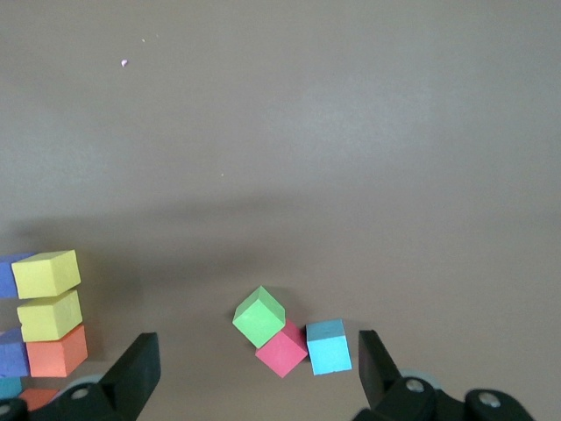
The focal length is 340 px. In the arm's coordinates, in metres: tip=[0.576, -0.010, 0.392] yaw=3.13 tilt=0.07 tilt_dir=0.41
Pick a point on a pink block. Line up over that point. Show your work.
Pink block: at (285, 350)
Spot straight below the gripper: (288, 213)
Offset right in the picture ≈ -0.006 m
Offset up in the picture ≈ -0.209 m
Picture right, in the arm's axes = (cos(yaw), sin(yaw)) = (cos(3.13), sin(3.13)) = (-1.000, 0.012)
Picture up, in the arm's axes = (-sin(yaw), cos(yaw)) = (-0.012, -1.000)
Move = offset right * picture right + offset up * picture up = -0.006 * (-1.000, 0.012) + (-0.209) * (-0.012, -1.000) = (0.009, 0.209) m
New position = tip + move = (0.576, -0.010) + (0.009, 0.209) = (0.585, 0.199) m
Distance to move = sqrt(0.009^2 + 0.209^2) = 0.209 m
Lined up before the move (within 0.02 m)? 0.209 >= 0.02, so no
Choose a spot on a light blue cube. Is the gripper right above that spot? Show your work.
Light blue cube: at (328, 346)
Spot straight below the gripper: (288, 213)
Offset right in the picture ≈ 0.062 m
Offset up in the picture ≈ -0.203 m
Picture right, in the arm's axes = (cos(yaw), sin(yaw)) = (cos(3.13), sin(3.13)) = (-1.000, 0.012)
Picture up, in the arm's axes = (-sin(yaw), cos(yaw)) = (-0.012, -1.000)
Move = offset right * picture right + offset up * picture up = 0.062 * (-1.000, 0.012) + (-0.203) * (-0.012, -1.000) = (-0.060, 0.204) m
New position = tip + move = (0.576, -0.010) + (-0.060, 0.204) = (0.516, 0.194) m
Distance to move = sqrt((-0.060)^2 + 0.204^2) = 0.213 m
Lined up (within 0.02 m)? 0.213 >= 0.02, so no
